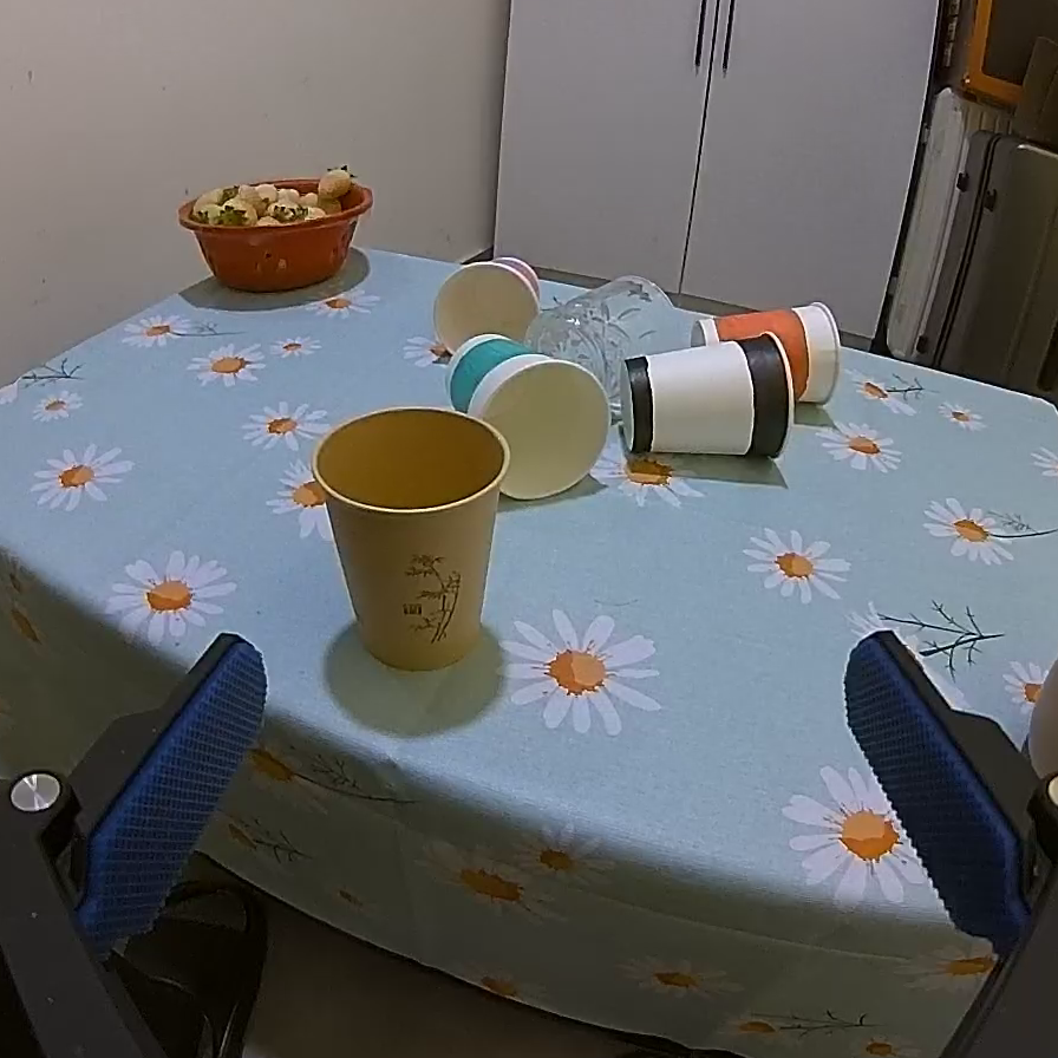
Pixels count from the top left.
The span of the tan paper cup at (411, 482) from edge to edge is 5.6 centimetres.
The picture puts the teal-and-white cup at (548, 407) at a depth of 36.4 centimetres.
The z-distance from the camera to the tan paper cup at (411, 482) is 28.6 centimetres.
